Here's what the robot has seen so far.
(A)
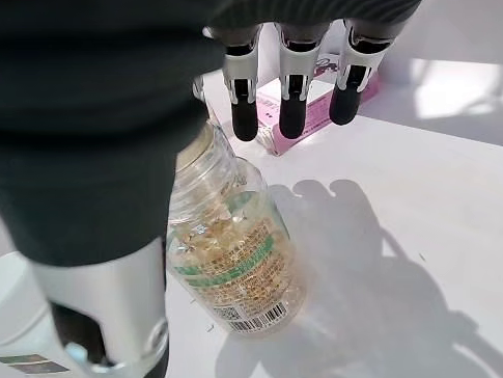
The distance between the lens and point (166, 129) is 0.060 metres.
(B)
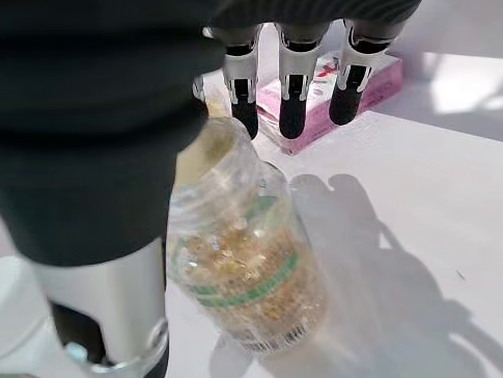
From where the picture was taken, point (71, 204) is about 0.056 metres away.
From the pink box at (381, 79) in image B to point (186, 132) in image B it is 0.229 metres.
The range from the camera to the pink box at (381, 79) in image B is 0.245 metres.
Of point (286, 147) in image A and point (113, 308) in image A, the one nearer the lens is point (113, 308) in image A.
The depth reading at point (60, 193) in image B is 0.054 metres.
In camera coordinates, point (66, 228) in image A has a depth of 0.058 metres.
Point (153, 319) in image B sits 0.074 metres from the camera.
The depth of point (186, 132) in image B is 0.061 metres.
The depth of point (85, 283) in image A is 0.062 metres.
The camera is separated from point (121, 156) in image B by 0.055 metres.
